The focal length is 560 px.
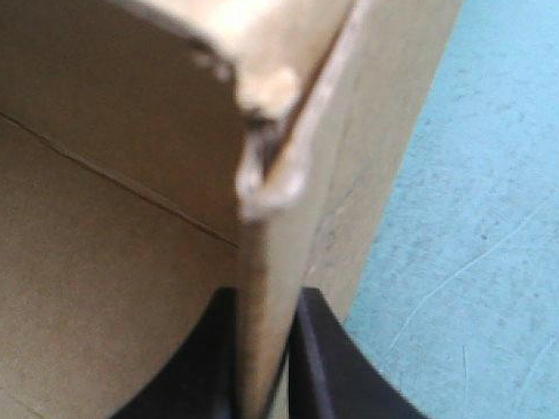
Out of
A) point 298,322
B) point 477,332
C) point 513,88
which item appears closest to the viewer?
point 298,322

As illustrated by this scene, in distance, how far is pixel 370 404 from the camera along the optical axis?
0.258 feet

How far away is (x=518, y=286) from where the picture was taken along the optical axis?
0.247 meters

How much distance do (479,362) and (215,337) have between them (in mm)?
169

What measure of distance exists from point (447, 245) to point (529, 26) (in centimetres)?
14.4

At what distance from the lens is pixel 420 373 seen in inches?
9.13

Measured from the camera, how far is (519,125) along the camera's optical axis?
0.933 ft

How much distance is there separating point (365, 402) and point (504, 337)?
0.179m

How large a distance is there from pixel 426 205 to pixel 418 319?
0.178 ft

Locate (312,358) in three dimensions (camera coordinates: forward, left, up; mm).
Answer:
(90, -5, -23)

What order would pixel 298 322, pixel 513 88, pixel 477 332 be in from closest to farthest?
pixel 298 322 → pixel 477 332 → pixel 513 88

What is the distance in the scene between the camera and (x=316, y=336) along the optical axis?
3.84 inches

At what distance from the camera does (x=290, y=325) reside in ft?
0.339

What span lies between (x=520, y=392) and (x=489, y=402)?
0.013m

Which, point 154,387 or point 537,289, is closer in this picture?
point 154,387

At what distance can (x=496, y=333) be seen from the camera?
23.8cm

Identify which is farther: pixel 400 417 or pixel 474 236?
pixel 474 236

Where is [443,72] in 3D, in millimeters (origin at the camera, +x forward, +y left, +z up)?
(301, -87, 73)

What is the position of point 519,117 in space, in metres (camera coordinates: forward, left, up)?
(0.286, -0.119, 0.046)

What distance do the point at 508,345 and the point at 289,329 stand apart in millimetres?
164

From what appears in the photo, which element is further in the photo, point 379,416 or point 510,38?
point 510,38

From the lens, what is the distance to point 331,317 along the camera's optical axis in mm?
105

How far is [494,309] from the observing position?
0.243 meters
